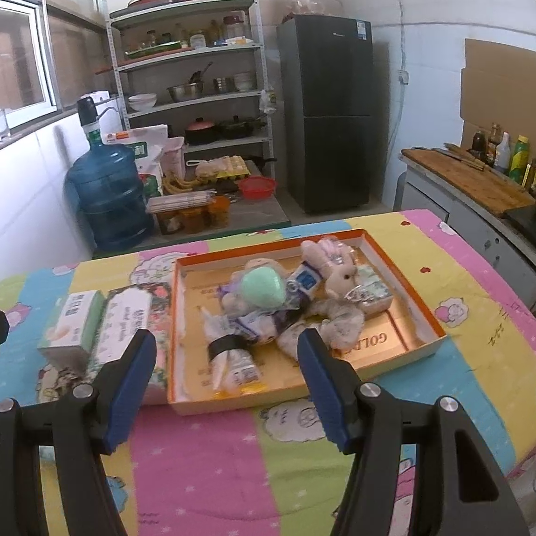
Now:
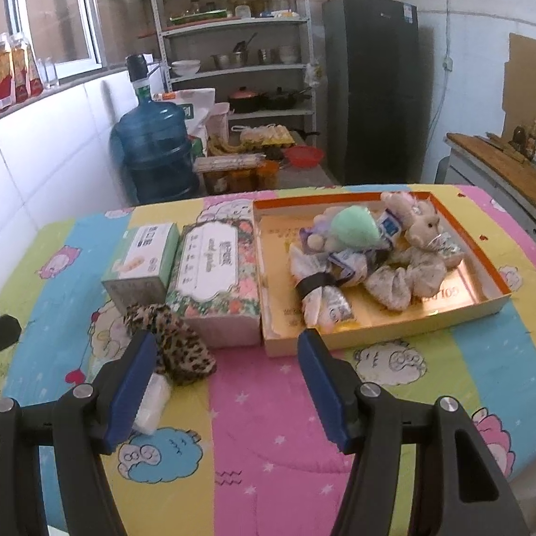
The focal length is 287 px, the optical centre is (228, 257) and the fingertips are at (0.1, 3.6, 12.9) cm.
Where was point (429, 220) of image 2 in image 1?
[345, 272]
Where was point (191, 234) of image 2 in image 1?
[112, 301]
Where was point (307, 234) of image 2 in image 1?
[223, 293]
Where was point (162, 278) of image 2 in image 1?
[84, 347]
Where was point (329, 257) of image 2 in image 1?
[236, 320]
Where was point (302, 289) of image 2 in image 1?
[213, 351]
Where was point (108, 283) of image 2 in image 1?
[43, 350]
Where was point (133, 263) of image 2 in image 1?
[61, 332]
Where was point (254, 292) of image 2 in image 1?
[160, 359]
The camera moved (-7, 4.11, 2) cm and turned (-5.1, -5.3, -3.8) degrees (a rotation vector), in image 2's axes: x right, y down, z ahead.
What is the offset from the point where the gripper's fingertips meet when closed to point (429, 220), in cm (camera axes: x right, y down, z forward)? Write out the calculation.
Same point in image 1: (345, 272)
Lens distortion: too large to triangulate
Estimated depth: about 26.0 cm
Right of the camera: about 22.2 cm
Down from the camera: about -4.1 cm
Offset = (right, down, depth) - fingertips = (22.2, -4.1, 26.0) - (0.1, 3.6, 12.9) = (22.1, -7.7, 13.1) cm
If I closed now, would that point be between the fingertips? no
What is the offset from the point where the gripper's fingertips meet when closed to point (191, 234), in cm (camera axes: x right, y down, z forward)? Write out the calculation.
Same point in image 1: (112, 301)
Lens distortion: too large to triangulate
Estimated depth: about 31.9 cm
Right of the camera = (x - centre x) * depth / focal length = (191 - 228) * 31.9 / 287 = -4.1 cm
Down from the camera = (y - centre y) * depth / focal length = (234 - 257) * 31.9 / 287 = -2.6 cm
Offset = (right, down, depth) - fingertips = (-4.1, -2.6, 31.9) - (0.1, 3.6, 12.9) = (-4.2, -6.2, 19.0) cm
If I closed now, would that point be between the fingertips? no
